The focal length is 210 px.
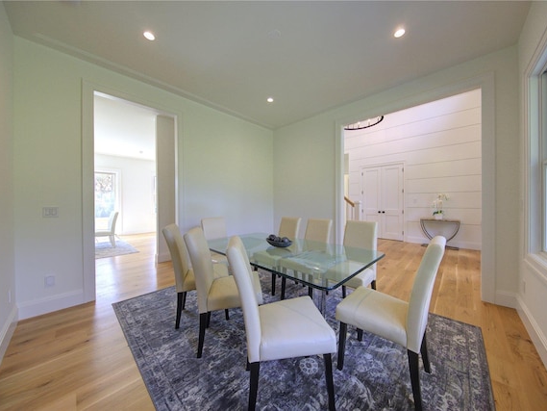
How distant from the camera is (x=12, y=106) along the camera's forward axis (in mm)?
2169

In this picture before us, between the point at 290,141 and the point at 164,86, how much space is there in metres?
2.41

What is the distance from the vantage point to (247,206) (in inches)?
173

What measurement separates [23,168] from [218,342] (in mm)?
2583

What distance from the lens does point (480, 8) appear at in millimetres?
1710

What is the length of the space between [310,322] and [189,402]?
835 mm

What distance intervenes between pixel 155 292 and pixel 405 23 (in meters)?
3.95

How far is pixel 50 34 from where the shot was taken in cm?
216

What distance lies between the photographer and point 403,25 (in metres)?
1.91

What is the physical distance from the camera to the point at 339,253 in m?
2.11

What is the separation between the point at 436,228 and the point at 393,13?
5.05 meters

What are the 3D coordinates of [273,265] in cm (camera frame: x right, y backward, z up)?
(1, -187, -52)

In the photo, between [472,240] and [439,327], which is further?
[472,240]

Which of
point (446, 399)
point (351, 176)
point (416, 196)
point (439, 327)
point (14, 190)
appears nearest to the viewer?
point (446, 399)

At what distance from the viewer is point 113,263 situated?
4.15 m

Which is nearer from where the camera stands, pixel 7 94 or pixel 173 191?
pixel 7 94

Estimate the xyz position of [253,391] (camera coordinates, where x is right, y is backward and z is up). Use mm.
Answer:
(-99, -1097, -951)

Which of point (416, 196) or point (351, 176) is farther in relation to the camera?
point (351, 176)

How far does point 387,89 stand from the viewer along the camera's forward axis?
9.89ft

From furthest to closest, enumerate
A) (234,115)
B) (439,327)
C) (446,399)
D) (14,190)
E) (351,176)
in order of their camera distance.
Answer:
(351,176)
(234,115)
(14,190)
(439,327)
(446,399)

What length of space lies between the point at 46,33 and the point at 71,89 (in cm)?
50

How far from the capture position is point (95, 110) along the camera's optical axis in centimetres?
409

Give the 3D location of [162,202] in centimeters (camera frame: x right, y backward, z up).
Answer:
(-213, -423, 6)
